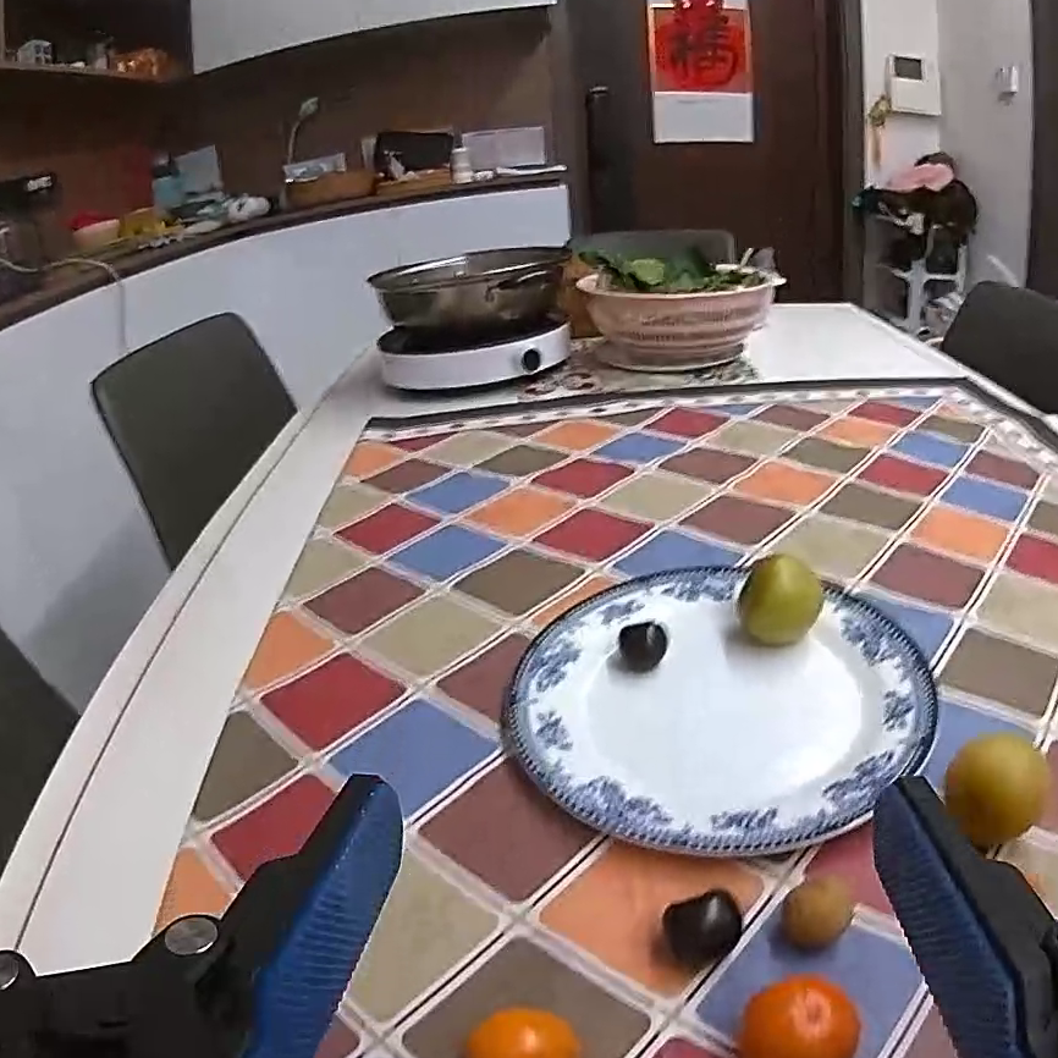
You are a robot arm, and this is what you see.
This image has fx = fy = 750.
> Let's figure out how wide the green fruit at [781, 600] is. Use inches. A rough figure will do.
Approx. 2 inches.
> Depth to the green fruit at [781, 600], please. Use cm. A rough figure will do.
Approx. 40 centimetres.
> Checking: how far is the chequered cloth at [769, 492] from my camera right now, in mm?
Approx. 596 millimetres.
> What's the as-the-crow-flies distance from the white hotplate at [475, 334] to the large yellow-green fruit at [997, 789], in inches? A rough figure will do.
Approx. 31 inches.
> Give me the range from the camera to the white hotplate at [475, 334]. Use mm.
Approx. 851 millimetres.
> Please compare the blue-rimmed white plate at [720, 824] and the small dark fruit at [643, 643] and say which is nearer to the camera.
The blue-rimmed white plate.
